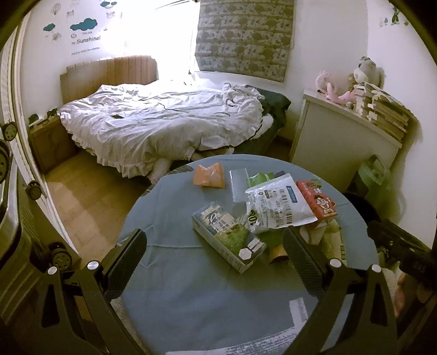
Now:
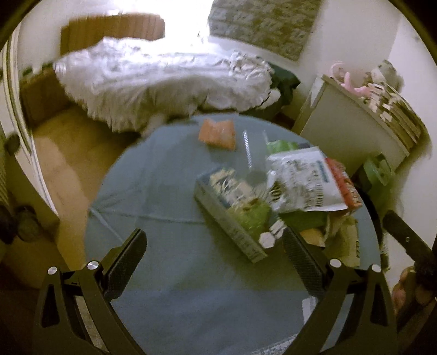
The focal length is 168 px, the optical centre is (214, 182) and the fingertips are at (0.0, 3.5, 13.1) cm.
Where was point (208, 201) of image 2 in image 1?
[202, 231]
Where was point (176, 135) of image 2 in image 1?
[176, 181]
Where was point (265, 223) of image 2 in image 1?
[243, 242]
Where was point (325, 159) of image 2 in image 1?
[295, 183]
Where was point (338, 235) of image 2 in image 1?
[322, 242]
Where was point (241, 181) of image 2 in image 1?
[225, 213]
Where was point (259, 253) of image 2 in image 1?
[241, 264]
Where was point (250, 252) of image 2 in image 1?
[235, 264]
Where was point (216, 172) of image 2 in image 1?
[206, 209]
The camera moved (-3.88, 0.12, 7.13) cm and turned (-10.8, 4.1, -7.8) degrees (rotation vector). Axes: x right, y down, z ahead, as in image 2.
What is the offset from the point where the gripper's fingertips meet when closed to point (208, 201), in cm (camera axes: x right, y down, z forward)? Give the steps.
In image 1: (202, 231)
Lens distortion: small
With the camera's turn undone = (202, 231) rotated by (10.8, -4.1, 7.8) degrees = (186, 196)
Shift in x = 186 - 208 = -22 px
Pixels from centre = 186 - 214 = -28 px
Depth = (focal length · move right - pixels from centre · move ahead) / shift = (168 · (-3.88) - (-28) · 7.13) / (-22) = (-651.84 - (-199.64)) / (-22) = -452.2 / (-22) = 20.6 cm
Right of the camera = (x - centre x) · depth / focal length = (208 - 214) · 20.6 / 168 = -0.7 cm
Down from the camera = (y - centre y) · depth / focal length = (201 - 182) · 20.6 / 168 = 2.3 cm
From the fingertips = (right, down, depth) - fingertips = (-0.7, 2.3, 20.6) - (0.0, 3.5, 13.1) = (-0.7, -1.2, 7.5) cm
Between the fingers? no
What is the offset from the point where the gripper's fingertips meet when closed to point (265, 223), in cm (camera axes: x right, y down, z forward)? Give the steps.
In image 1: (243, 242)
Lens distortion: small
With the camera's turn undone = (243, 242) rotated by (10.8, -4.1, 7.8) degrees = (224, 210)
Shift in x = 224 - 265 = -41 px
Pixels from centre = 224 - 214 = 10 px
Depth = (focal length · move right - pixels from centre · move ahead) / shift = (168 · (-3.88) - 10 · 7.13) / (-41) = (-651.84 - 71.3) / (-41) = -723.14 / (-41) = 17.6 cm
Right of the camera ≈ 5.6 cm
Down from the camera ≈ 4.5 cm
From the fingertips = (right, down, depth) - fingertips = (5.6, 4.5, 17.6) - (0.0, 3.5, 13.1) = (5.6, 1.0, 4.5) cm
Between the fingers? no
